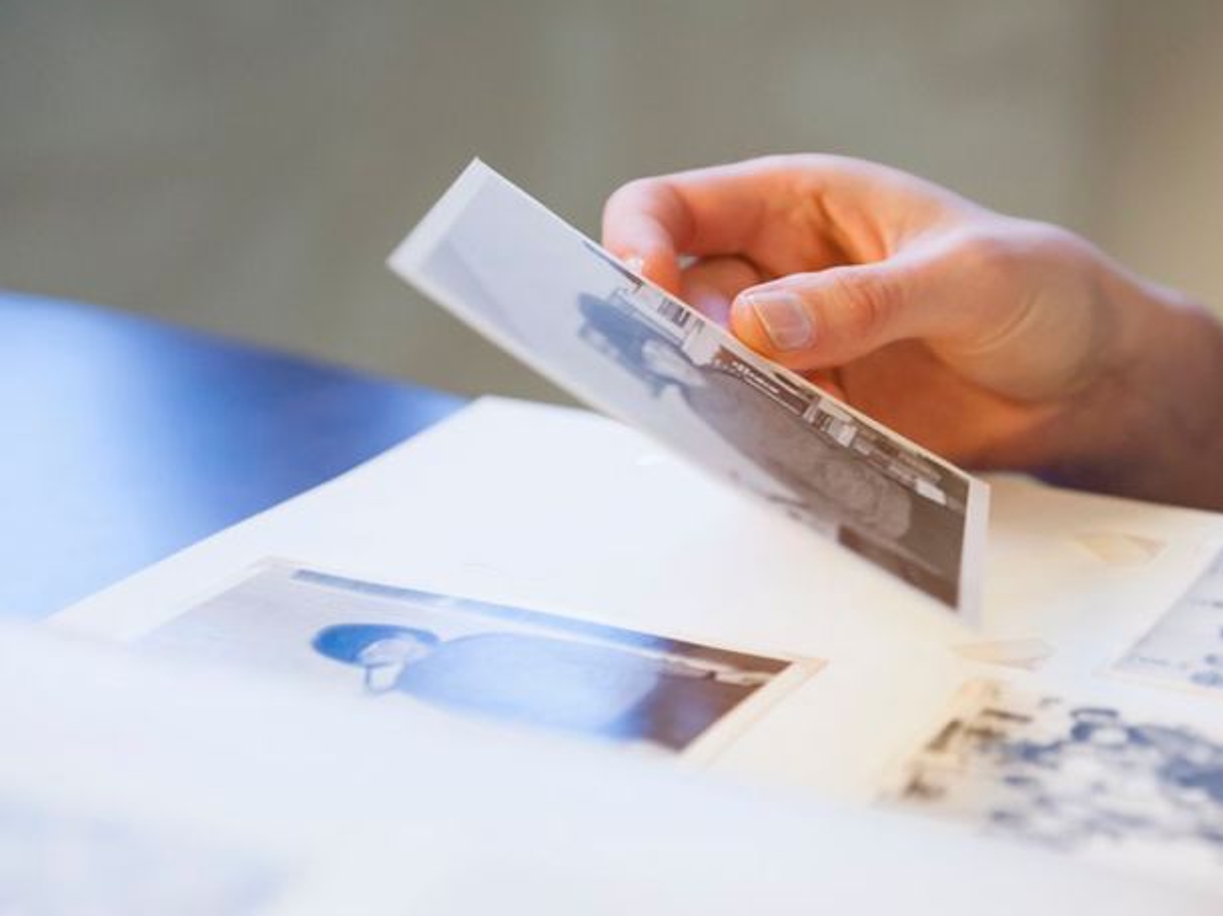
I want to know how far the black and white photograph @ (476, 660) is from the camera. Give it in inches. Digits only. 24.2
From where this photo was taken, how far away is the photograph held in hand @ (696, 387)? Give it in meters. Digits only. 0.640
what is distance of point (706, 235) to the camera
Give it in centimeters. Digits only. 77.8
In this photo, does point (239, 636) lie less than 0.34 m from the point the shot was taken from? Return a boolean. false
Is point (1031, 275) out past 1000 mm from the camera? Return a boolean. false
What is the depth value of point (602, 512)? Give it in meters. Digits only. 0.696
